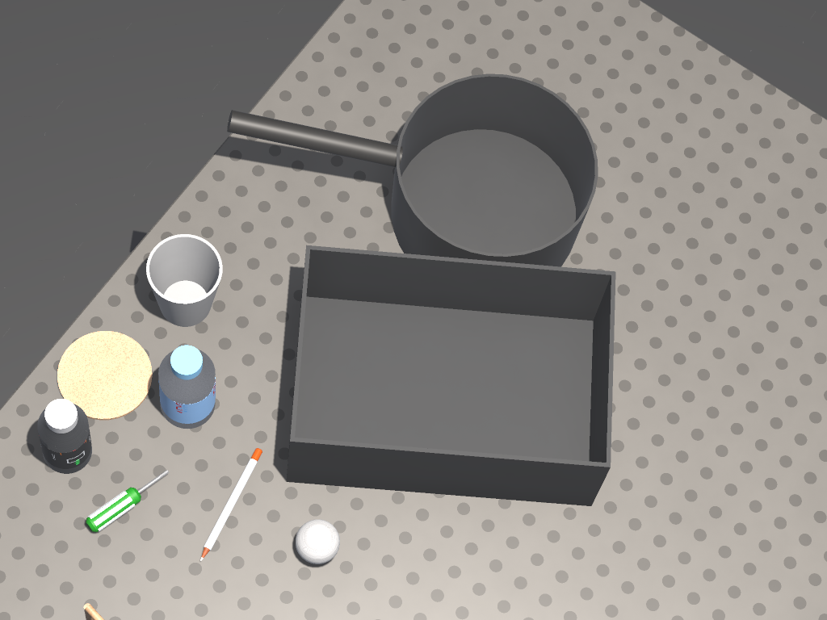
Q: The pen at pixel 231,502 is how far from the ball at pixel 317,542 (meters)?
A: Approx. 0.10 m.
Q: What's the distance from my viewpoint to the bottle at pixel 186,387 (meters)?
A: Approx. 2.20 m.
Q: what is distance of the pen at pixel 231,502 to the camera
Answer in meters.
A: Approx. 2.25 m.
